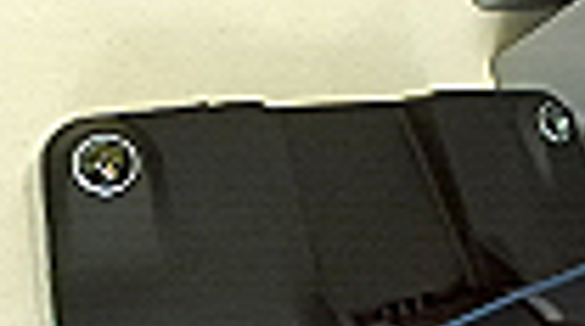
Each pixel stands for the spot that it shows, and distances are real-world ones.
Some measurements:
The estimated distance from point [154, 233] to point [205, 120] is 12 centimetres.
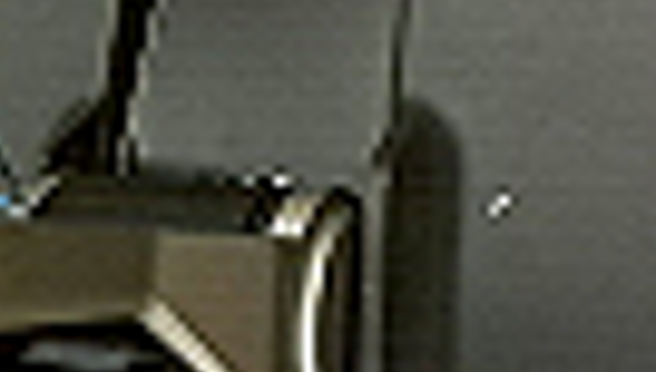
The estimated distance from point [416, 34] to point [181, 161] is 17 centimetres.
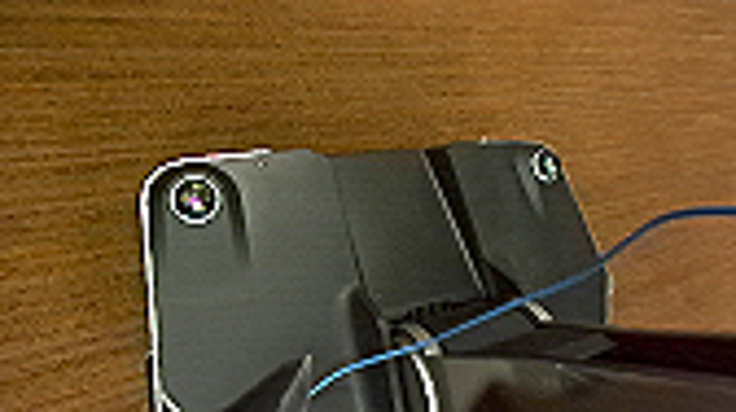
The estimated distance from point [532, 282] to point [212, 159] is 47 centimetres.
